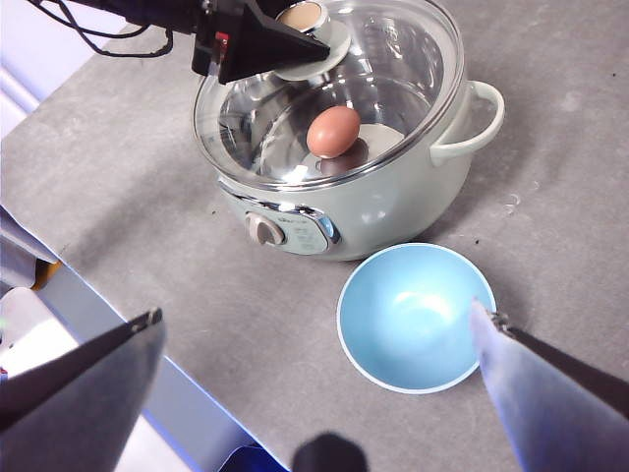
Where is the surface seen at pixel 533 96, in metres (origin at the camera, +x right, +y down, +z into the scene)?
(0.224, -0.147, 0.475)

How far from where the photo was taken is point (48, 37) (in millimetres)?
1277

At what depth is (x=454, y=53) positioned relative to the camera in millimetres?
349

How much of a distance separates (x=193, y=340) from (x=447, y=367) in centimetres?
24.9

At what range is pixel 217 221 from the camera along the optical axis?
51.8 centimetres

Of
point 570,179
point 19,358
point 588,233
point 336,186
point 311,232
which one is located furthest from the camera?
point 19,358

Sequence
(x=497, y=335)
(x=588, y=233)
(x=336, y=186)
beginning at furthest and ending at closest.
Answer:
1. (x=588, y=233)
2. (x=336, y=186)
3. (x=497, y=335)

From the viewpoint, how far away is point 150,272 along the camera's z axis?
0.506m

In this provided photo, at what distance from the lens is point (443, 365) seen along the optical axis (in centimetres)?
34.6

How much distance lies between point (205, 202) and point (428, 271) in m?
0.293

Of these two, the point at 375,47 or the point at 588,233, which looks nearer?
the point at 588,233

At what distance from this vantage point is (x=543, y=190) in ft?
1.369

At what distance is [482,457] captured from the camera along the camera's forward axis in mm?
325

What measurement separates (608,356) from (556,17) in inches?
15.75

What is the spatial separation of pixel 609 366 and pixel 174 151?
1.769 feet

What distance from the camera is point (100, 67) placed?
2.552 feet

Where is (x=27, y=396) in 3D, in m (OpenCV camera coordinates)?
(-0.053, 0.029, 0.079)

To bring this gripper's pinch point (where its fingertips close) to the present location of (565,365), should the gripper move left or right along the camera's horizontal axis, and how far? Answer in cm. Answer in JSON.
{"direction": "right", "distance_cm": 5.3}

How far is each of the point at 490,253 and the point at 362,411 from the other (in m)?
0.180

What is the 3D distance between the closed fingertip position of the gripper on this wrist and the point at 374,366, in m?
0.237

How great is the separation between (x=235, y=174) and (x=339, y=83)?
18.4 cm

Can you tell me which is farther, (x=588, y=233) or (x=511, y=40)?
(x=511, y=40)

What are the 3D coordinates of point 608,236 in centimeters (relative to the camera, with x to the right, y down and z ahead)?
(24.3, 0.2, 37.9)

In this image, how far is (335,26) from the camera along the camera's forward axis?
34.9cm

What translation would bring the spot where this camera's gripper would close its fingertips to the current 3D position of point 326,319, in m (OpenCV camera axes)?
(0.004, 0.054, 0.283)

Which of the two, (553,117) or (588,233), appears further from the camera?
(553,117)

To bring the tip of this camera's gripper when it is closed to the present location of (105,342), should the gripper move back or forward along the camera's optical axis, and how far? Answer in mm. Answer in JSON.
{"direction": "back", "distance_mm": 30}
